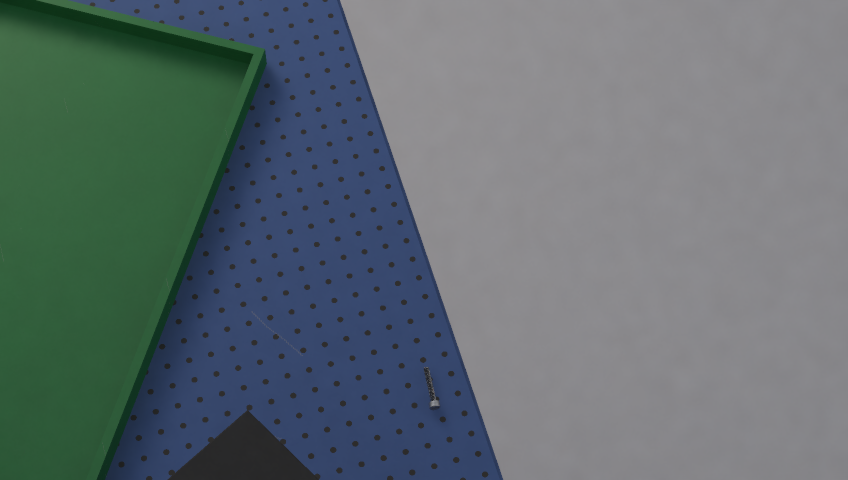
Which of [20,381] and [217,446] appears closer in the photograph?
[217,446]

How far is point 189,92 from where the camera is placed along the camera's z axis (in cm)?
112.3

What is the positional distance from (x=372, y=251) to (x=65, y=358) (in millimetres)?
168

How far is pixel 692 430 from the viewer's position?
73.35 inches

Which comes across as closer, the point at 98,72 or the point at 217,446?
the point at 217,446

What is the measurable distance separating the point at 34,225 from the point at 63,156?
0.044m

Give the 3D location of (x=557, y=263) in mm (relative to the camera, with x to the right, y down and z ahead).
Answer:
(126, 22, 1943)

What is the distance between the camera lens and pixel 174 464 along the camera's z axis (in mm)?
1024

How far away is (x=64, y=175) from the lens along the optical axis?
3.603 feet

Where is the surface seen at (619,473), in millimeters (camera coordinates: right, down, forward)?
(175, 209, 1844)

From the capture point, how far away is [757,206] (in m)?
1.972

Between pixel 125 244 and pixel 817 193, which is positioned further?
pixel 817 193

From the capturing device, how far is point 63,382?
1.041 metres

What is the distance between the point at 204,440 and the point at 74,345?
8.6 centimetres

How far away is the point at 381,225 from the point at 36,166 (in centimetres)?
18.8

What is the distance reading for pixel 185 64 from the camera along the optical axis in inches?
44.53

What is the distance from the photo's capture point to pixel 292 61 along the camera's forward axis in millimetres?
1136
